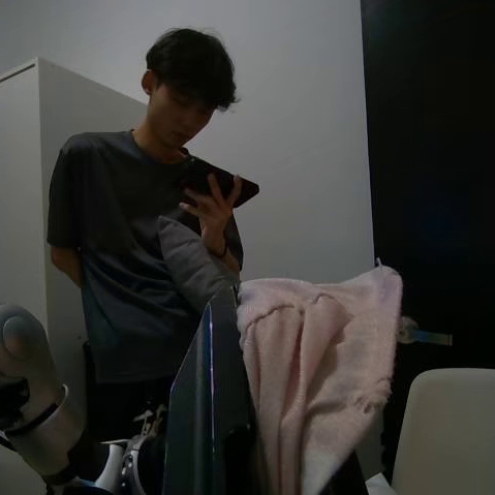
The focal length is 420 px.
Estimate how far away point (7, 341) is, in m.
0.307
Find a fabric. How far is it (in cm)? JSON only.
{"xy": [112, 190], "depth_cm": 93.5}
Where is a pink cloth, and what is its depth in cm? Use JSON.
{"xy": [318, 342], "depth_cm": 7.8}
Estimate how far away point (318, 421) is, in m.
0.068
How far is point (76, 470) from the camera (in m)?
0.369
